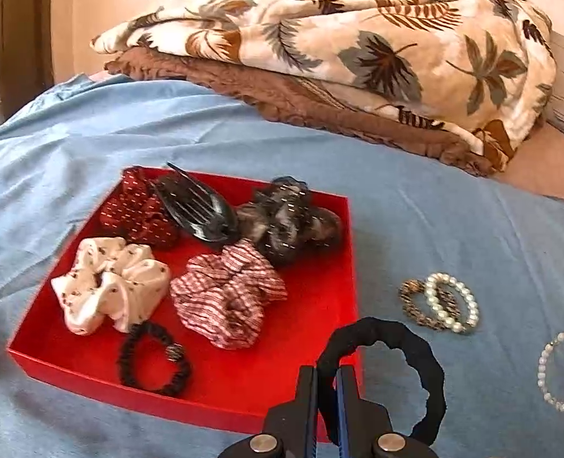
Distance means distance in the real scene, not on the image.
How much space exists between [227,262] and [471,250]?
291 millimetres

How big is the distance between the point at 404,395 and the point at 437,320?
81 millimetres

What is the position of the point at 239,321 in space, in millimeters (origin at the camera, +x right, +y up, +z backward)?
(-29, -60, -216)

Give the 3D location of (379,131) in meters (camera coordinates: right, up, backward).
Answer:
(0.162, 0.172, -0.555)

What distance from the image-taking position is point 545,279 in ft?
1.12

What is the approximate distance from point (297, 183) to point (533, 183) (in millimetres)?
558

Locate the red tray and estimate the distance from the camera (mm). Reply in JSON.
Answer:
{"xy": [136, 396], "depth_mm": 165}

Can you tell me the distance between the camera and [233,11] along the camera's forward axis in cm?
55.6

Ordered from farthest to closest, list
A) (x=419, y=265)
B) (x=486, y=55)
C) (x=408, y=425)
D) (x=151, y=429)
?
(x=486, y=55) > (x=419, y=265) > (x=408, y=425) > (x=151, y=429)

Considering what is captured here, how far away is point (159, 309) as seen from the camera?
243 millimetres

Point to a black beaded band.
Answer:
(153, 359)

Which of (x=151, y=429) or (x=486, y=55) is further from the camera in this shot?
(x=486, y=55)

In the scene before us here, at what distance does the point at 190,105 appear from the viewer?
54.5 cm

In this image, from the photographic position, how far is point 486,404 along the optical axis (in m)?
0.21

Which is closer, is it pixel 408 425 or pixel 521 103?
pixel 408 425

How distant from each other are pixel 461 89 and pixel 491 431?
507 mm

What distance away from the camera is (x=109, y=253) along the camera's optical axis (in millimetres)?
246

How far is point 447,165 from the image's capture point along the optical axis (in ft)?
1.84

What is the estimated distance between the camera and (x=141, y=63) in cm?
64.0

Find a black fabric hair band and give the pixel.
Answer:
(405, 338)
